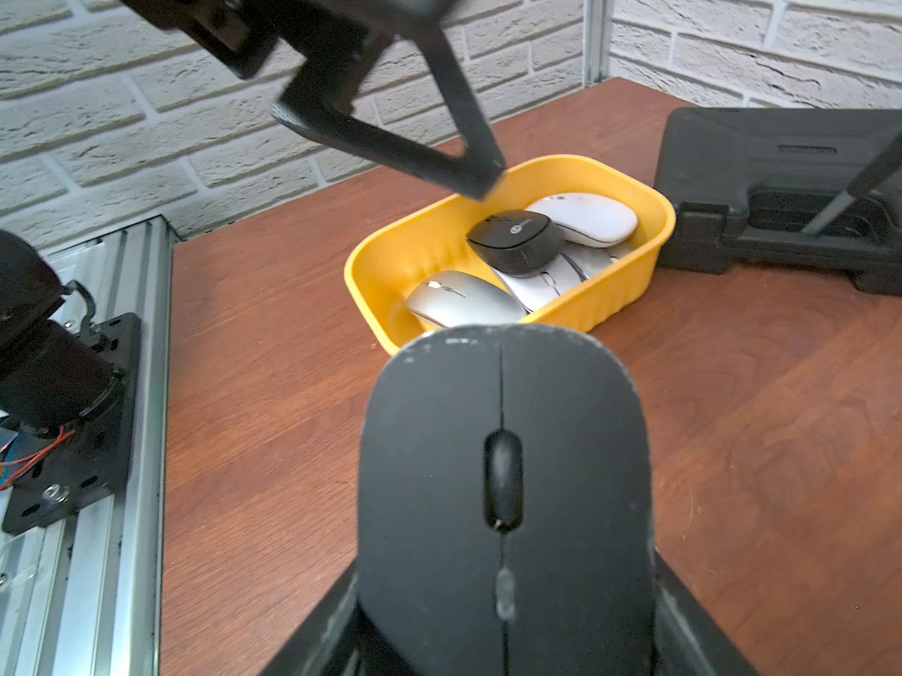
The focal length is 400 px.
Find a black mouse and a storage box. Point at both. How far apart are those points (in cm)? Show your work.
Black mouse: pixel (504, 492), depth ≈ 6.9 cm
Storage box: pixel (599, 303), depth ≈ 29.6 cm
Offset in the image plane ≈ 8.7 cm
Depth offset = 29.6 − 6.9 = 22.7 cm
Total distance = √(offset in the image plane² + depth offset²) = √(8.7² + 22.7²) = 24.3 cm
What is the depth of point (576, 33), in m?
0.712
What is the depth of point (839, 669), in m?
0.183
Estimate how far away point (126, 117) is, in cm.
47.5
